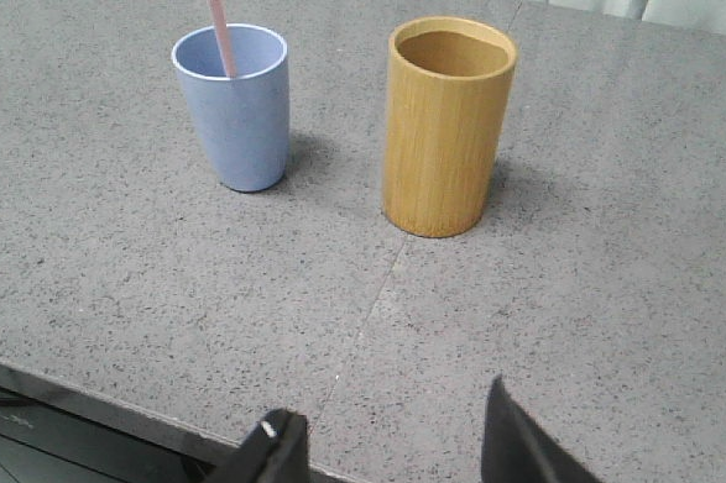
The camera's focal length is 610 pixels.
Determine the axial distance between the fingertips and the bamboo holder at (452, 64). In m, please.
Around 0.358 m.

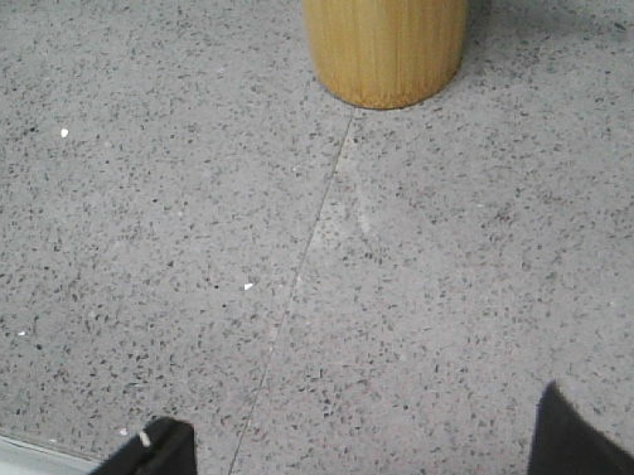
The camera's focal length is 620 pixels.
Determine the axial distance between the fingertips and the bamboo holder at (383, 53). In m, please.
Around 0.205 m.

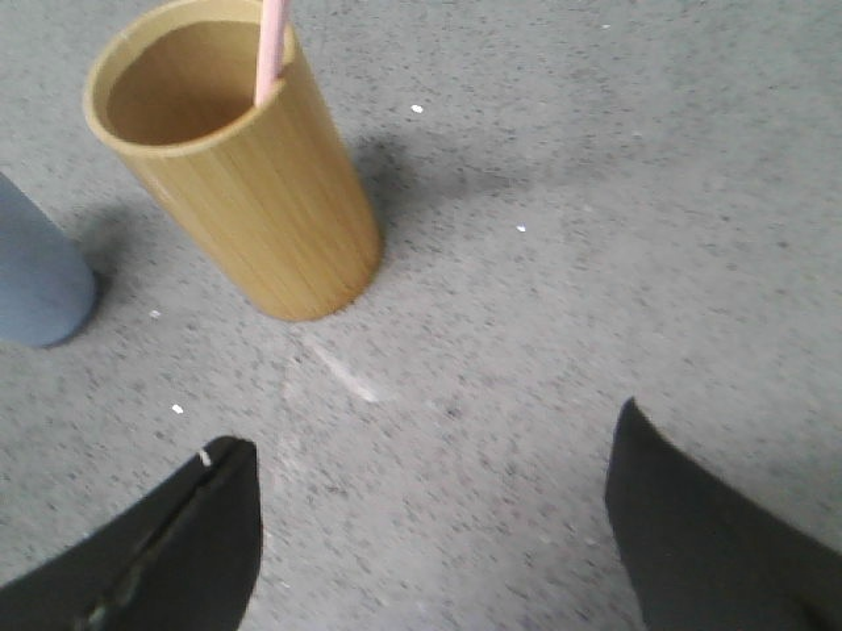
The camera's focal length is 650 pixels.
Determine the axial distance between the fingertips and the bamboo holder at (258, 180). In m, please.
Around 0.141 m.

